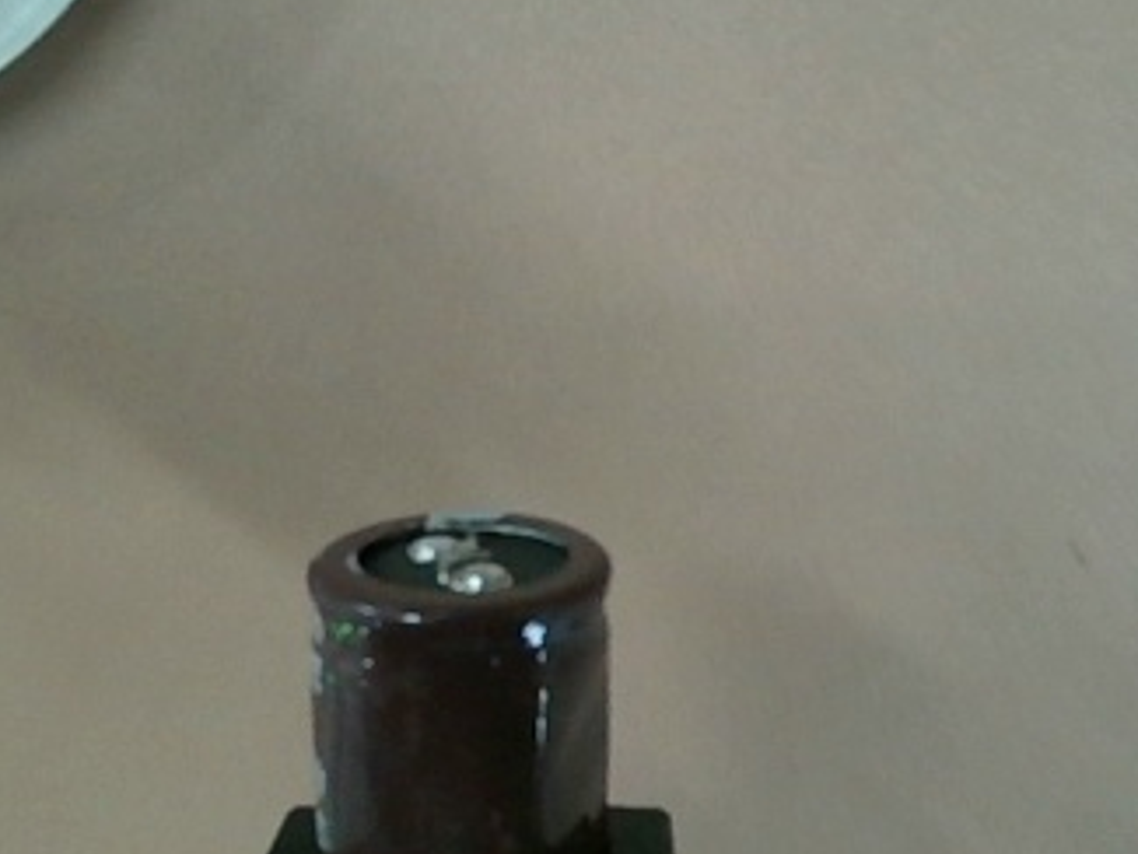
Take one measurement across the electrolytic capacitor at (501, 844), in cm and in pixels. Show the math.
Actual span ≈ 2.9 cm
Opposite edges: (316, 846), (607, 843)
Apparent span = √((607 - 316)² + (846 - 843)²) = 291 px
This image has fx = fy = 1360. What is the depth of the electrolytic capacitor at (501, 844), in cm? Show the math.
Depth = focal length · actual span / apparent span = 1360 · 2.9 / 291 = 13.6 cm
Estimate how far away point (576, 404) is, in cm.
22.4
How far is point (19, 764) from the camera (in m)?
0.268
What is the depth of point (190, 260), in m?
0.232
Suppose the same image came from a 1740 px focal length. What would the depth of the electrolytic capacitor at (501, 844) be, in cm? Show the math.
Depth = focal length · actual span / apparent span = 1740 · 2.9 / 291 = 17.3 cm
